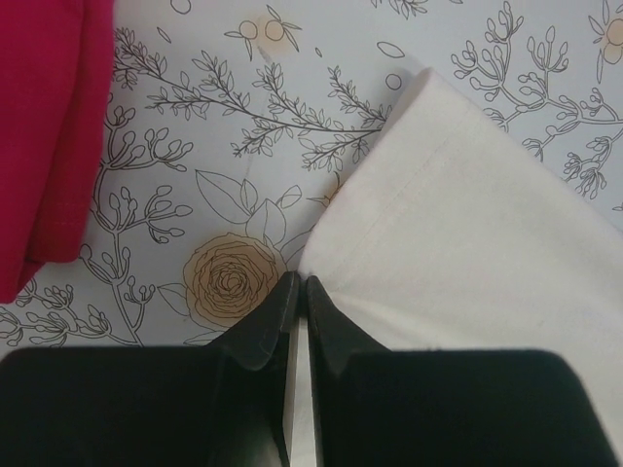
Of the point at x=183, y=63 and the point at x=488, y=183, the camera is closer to the point at x=183, y=63.
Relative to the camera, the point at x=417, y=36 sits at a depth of 14.2 cm.
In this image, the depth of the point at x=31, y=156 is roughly 10.8 cm.
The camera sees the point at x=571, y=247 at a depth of 17.3 cm.
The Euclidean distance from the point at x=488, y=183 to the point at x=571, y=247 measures 5.6 cm.
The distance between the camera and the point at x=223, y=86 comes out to 13.2 cm.
